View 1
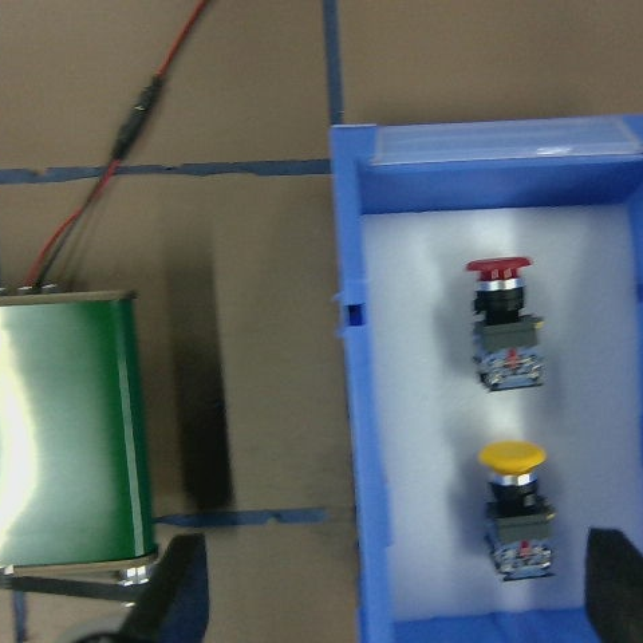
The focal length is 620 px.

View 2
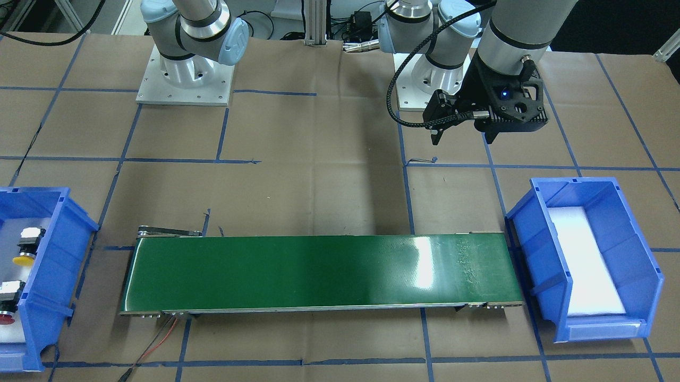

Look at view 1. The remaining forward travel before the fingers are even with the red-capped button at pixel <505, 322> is 22.3 cm.
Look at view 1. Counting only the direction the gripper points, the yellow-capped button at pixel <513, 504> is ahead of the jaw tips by 21.7 cm.
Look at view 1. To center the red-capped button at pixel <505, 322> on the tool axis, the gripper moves 8.4 cm to the right and 3.3 cm up.
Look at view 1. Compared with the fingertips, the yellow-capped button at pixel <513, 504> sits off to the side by 9.0 cm to the right.
